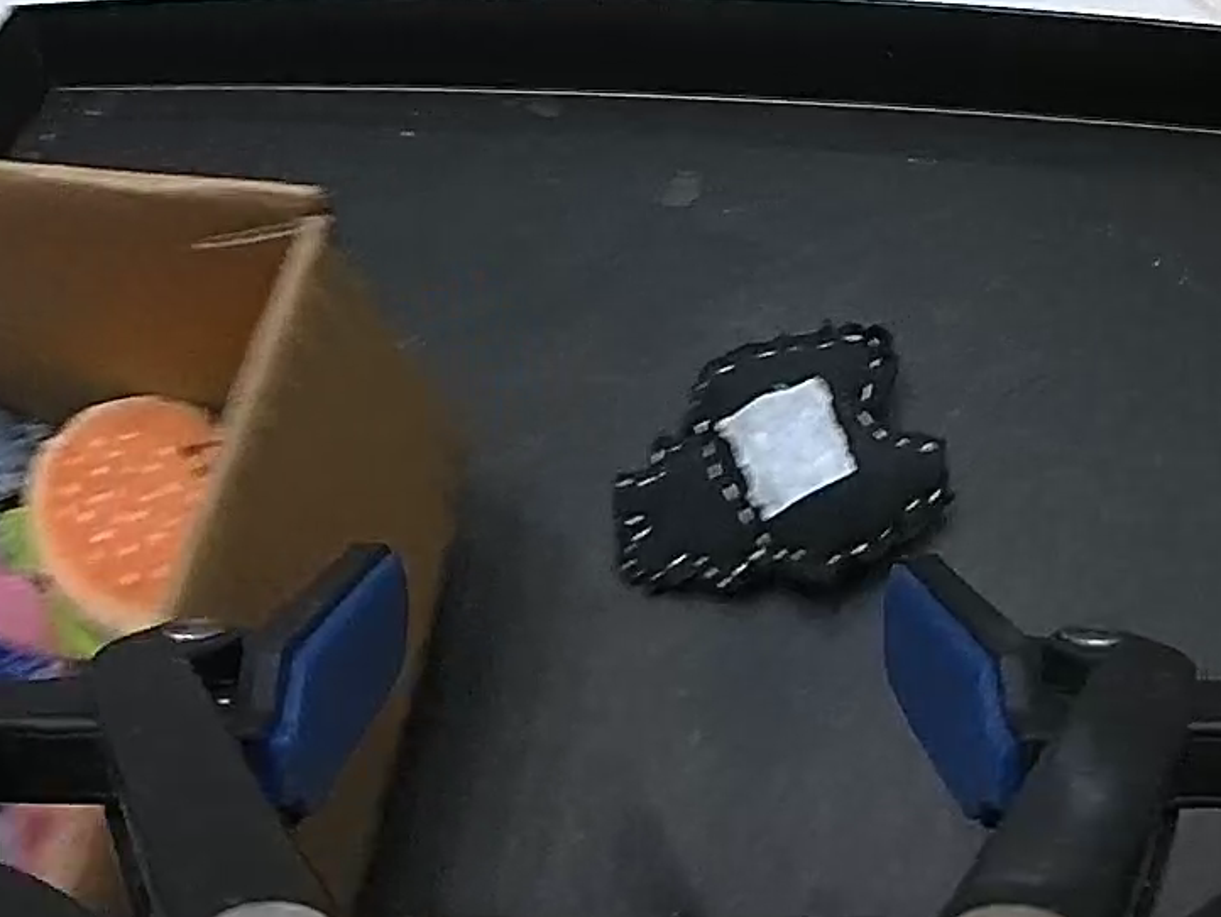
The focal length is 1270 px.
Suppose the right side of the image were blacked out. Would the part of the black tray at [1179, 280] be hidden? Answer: yes
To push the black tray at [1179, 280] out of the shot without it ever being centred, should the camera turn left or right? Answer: left
